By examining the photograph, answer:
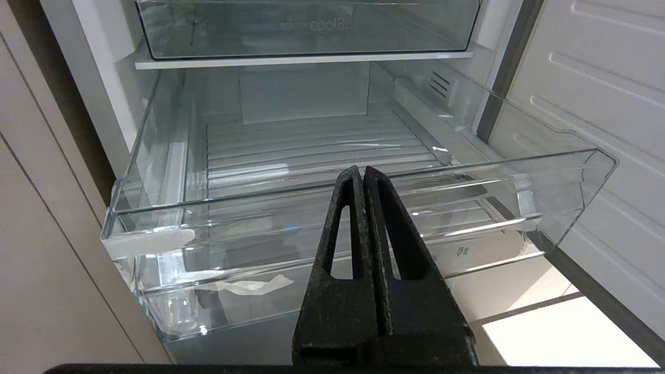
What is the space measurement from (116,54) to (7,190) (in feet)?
0.805

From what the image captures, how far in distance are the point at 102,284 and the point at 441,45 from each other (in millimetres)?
661

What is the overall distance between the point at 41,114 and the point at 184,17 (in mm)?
206

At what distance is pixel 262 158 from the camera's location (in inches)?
20.46

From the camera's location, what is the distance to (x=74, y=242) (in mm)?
497

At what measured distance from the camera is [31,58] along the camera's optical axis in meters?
0.353

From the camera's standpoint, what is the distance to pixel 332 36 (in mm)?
419

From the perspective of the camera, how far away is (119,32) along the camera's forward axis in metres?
0.354

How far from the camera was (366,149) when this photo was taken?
0.545 m

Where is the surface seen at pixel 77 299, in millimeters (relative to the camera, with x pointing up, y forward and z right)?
(-192, 564, -442)

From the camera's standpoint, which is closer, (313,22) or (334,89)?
(313,22)

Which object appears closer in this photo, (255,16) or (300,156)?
(255,16)

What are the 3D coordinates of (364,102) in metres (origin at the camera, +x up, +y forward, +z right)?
(0.154, 0.599, 0.054)

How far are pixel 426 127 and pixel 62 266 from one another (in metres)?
0.628

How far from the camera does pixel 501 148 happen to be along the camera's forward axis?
1.463ft

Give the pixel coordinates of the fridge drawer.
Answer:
(311,208)

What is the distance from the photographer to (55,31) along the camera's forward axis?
32.5 centimetres
